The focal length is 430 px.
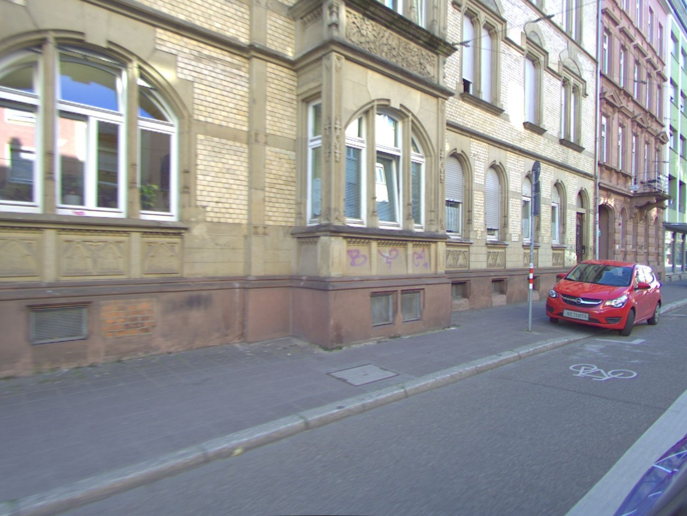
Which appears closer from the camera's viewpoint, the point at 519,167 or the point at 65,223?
the point at 65,223

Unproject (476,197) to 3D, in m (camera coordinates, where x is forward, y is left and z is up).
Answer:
(11.67, -3.59, 1.58)

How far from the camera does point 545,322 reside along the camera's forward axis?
972 centimetres

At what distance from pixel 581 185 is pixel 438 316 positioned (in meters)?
11.7

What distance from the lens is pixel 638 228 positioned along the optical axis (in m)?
22.4

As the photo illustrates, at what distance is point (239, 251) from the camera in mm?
6770

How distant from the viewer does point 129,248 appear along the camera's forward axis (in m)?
5.66

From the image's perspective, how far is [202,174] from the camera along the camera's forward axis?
6.32 m

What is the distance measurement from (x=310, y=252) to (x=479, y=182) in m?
6.50

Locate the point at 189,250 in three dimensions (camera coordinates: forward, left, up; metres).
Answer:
(6.19, 2.28, 0.12)

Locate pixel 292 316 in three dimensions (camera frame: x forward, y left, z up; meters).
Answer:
(7.23, 0.88, -0.96)

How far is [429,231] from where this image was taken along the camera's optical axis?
27.3 ft

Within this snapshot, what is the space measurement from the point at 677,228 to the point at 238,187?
3057 centimetres

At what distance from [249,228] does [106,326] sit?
251 cm

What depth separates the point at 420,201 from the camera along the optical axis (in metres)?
8.70

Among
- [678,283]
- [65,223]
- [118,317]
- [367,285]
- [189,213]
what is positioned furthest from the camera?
[678,283]

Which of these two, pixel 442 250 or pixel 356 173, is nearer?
pixel 356 173

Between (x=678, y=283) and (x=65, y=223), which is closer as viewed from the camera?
(x=65, y=223)

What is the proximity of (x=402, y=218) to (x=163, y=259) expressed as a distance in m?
4.36

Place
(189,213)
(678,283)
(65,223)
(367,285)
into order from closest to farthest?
1. (65,223)
2. (189,213)
3. (367,285)
4. (678,283)

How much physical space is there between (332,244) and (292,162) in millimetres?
1702

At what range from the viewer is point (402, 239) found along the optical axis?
7839 millimetres

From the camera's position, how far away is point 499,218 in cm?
1292
